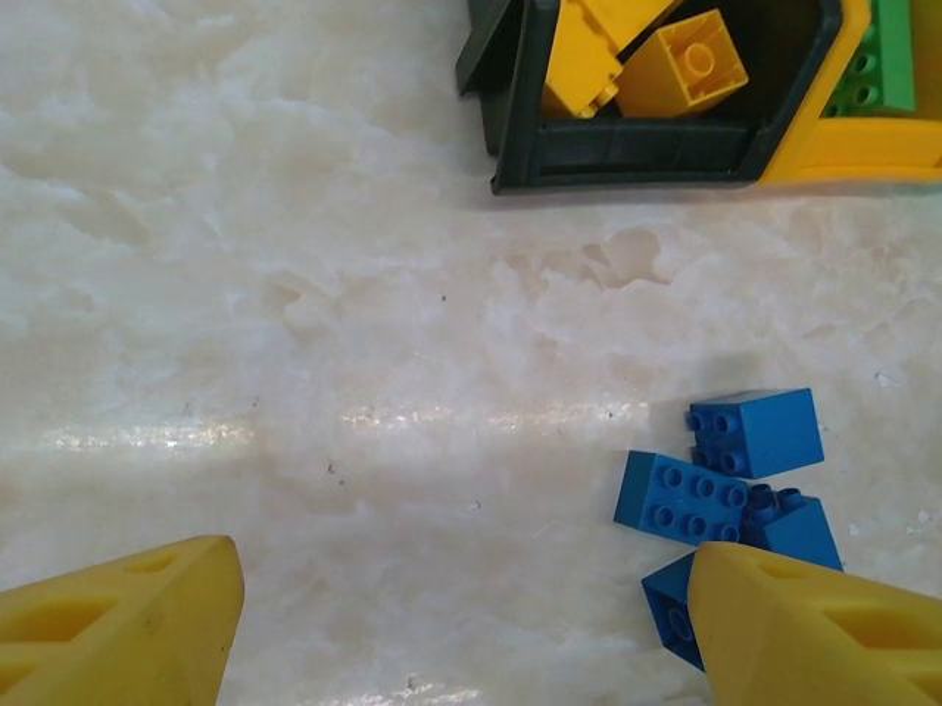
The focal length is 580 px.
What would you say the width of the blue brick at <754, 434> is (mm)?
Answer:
About 34 mm.
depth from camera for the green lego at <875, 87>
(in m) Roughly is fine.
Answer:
About 0.27 m.
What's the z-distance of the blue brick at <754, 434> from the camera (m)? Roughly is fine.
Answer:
About 0.23 m.
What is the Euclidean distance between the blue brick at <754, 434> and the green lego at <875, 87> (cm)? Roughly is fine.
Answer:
About 18 cm.
